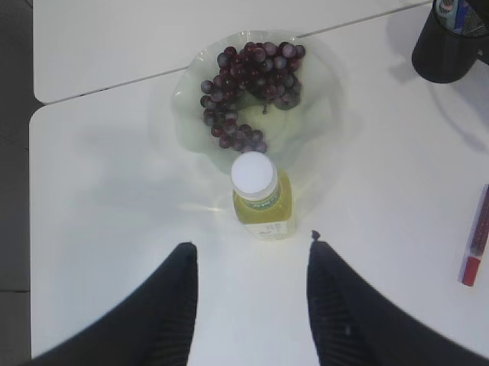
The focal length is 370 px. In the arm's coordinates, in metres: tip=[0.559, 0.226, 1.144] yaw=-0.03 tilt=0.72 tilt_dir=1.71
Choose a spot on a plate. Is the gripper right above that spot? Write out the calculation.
Plate: at (192, 114)
Where the gripper would land: (291, 295)
Offset right in the image: about -0.134 m
Offset up in the image: about 0.247 m
Image right, in the arm's axes = (cos(yaw), sin(yaw)) = (cos(-0.03), sin(-0.03)) = (1.000, -0.030)
Image up, in the arm's axes = (-sin(yaw), cos(yaw)) = (0.030, 1.000)
Move = offset right * image right + offset up * image up = -0.134 * (1.000, -0.030) + 0.247 * (0.030, 1.000) = (-0.127, 0.251) m
New position = tip + move = (0.559, 0.226) + (-0.127, 0.251) = (0.432, 0.477) m
Distance to move = sqrt((-0.127)^2 + 0.251^2) = 0.281 m
Lined up (within 0.02 m)? 0.281 >= 0.02, so no
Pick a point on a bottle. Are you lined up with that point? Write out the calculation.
Bottle: at (261, 200)
Where the gripper would land: (291, 295)
Offset right in the image: about -0.018 m
Offset up in the image: about 0.076 m
Image right, in the arm's axes = (cos(yaw), sin(yaw)) = (cos(-0.03), sin(-0.03)) = (1.000, -0.030)
Image up, in the arm's axes = (-sin(yaw), cos(yaw)) = (0.030, 1.000)
Move = offset right * image right + offset up * image up = -0.018 * (1.000, -0.030) + 0.076 * (0.030, 1.000) = (-0.016, 0.077) m
New position = tip + move = (0.559, 0.226) + (-0.016, 0.077) = (0.543, 0.303) m
Distance to move = sqrt((-0.016)^2 + 0.077^2) = 0.079 m
Lined up (within 0.02 m)? 0.079 >= 0.02, so no
